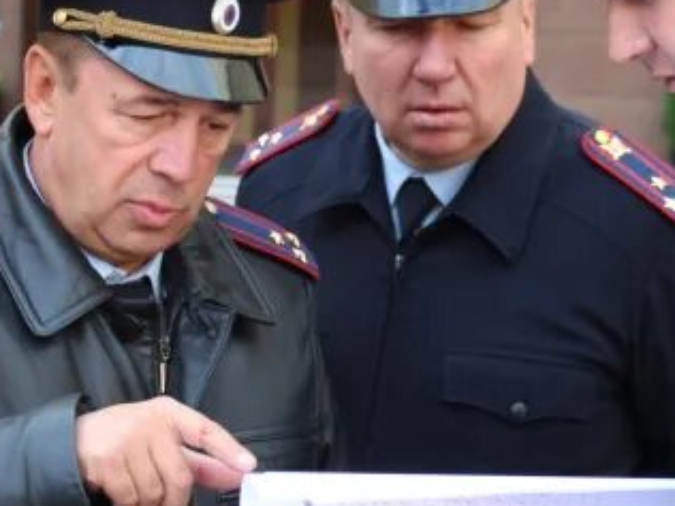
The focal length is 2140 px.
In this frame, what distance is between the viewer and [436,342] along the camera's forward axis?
3.36m

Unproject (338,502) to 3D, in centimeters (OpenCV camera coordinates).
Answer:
(0, 24, 210)

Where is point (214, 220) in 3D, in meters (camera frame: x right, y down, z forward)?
(-0.16, -0.04, 2.86)

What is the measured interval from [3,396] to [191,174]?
354 mm

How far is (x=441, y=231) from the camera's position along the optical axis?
342 centimetres

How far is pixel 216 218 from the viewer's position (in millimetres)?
2884

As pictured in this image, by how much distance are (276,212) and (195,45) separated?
38.2 inches

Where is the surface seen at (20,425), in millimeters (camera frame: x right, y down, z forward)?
(-338, 184, 2309)

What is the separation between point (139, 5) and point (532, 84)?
1143 millimetres

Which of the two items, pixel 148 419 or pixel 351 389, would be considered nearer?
pixel 148 419

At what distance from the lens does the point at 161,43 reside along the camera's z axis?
8.68 ft

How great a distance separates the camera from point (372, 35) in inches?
136

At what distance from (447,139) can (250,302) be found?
0.73m

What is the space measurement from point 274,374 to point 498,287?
2.36 ft

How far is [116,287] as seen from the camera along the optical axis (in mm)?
2676

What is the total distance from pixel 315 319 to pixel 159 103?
0.42 m

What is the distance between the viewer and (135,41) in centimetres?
265

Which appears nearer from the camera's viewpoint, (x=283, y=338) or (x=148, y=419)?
(x=148, y=419)

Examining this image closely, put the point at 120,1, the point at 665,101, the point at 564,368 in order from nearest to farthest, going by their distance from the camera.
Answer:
the point at 120,1
the point at 564,368
the point at 665,101

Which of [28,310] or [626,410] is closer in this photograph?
[28,310]

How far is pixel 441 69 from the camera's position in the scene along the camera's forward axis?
3.34 metres

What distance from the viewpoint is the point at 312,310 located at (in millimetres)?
2908

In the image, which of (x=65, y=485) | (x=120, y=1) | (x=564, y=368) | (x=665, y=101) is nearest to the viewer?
(x=65, y=485)
